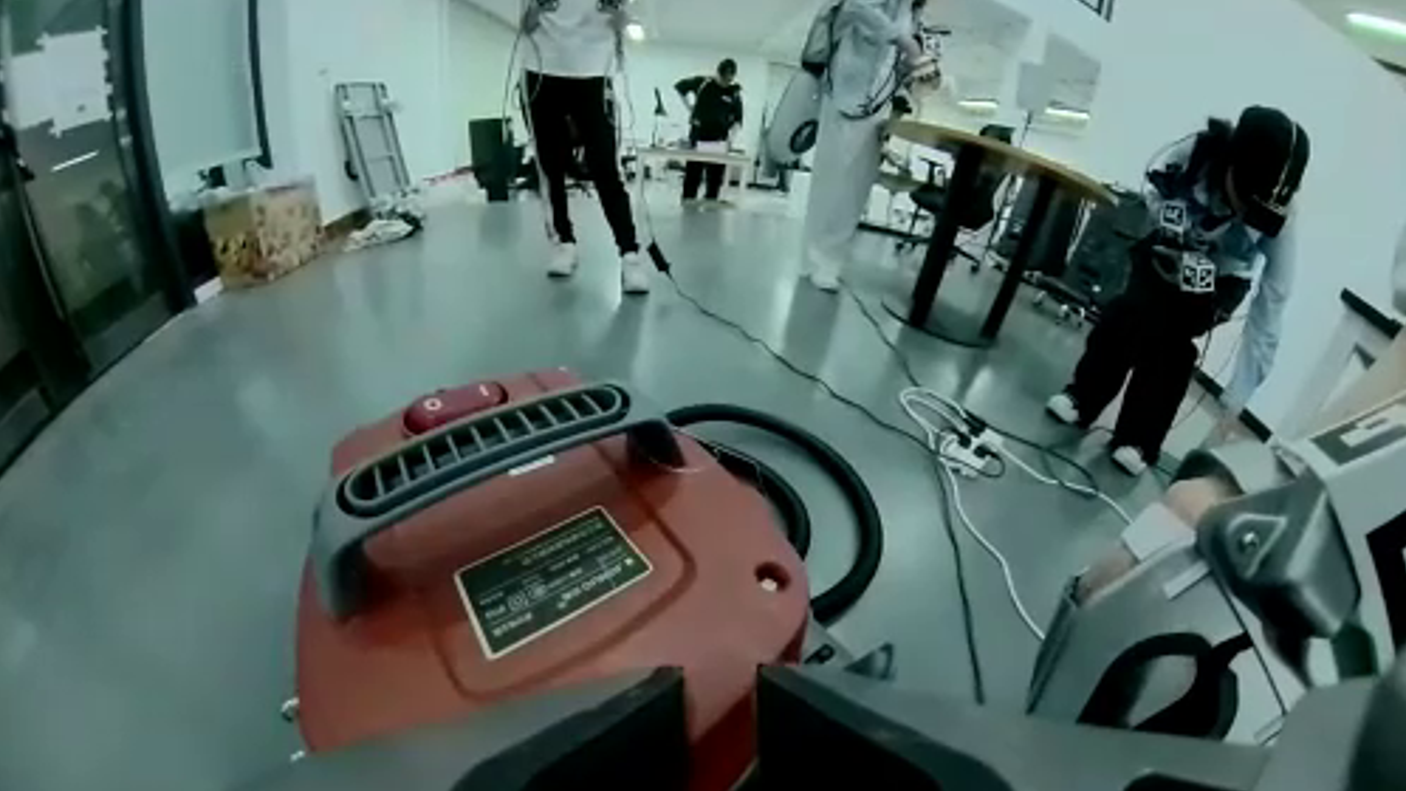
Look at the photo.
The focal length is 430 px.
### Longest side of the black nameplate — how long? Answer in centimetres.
Around 6.2 cm, longest side.

